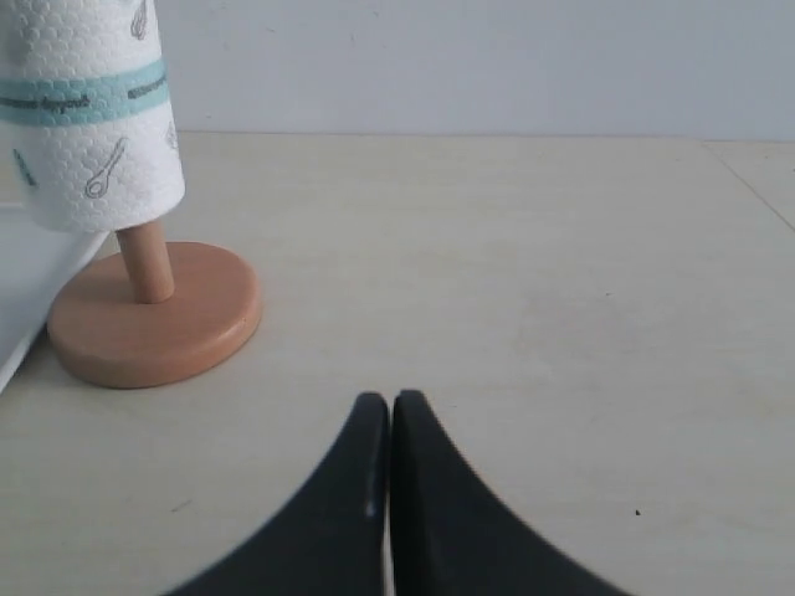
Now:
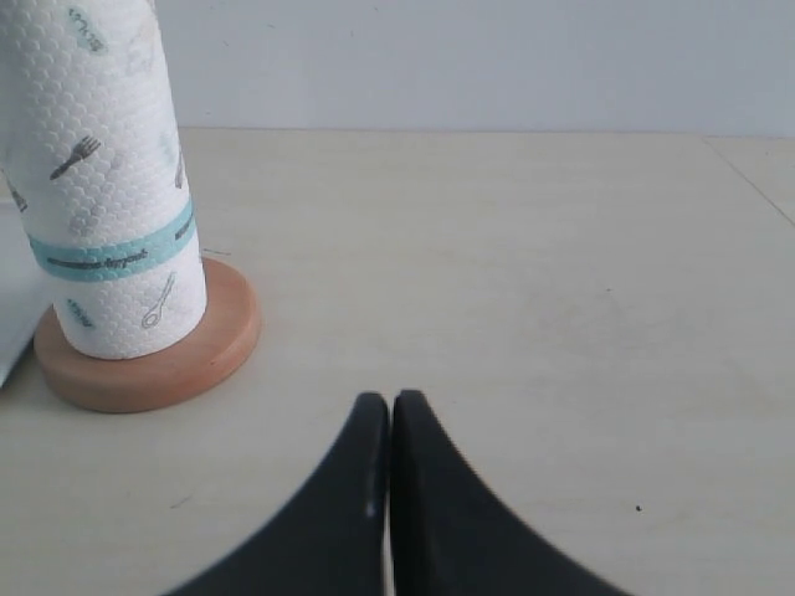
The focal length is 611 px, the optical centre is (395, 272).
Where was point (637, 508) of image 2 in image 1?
[636, 512]
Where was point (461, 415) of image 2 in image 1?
[459, 419]
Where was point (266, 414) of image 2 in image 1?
[265, 417]
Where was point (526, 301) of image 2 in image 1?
[524, 304]
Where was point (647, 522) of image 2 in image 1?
[646, 526]
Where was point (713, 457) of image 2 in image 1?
[711, 462]
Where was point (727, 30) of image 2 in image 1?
[726, 33]
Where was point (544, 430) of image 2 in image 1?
[542, 434]
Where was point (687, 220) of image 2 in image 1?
[686, 223]
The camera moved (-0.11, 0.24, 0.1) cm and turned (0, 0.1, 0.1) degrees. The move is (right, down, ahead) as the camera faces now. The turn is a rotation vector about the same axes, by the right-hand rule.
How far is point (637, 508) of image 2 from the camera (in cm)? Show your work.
In image 1: (636, 512)
Lens distortion: small
With the camera's turn undone = (636, 512) rotated by (0, -0.1, -0.1) degrees = (635, 511)
Parallax in y = 511 - 508 = 3 px, too small to triangulate
Depth by eye ≈ 29.8 cm
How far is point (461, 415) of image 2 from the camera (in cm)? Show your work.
In image 1: (459, 419)
Lens distortion: small
With the camera's turn undone = (459, 419) rotated by (0, -0.1, -0.1) degrees = (458, 419)
Parallax in y = 419 - 415 = 4 px, too small to triangulate
Depth by eye ≈ 34.2 cm
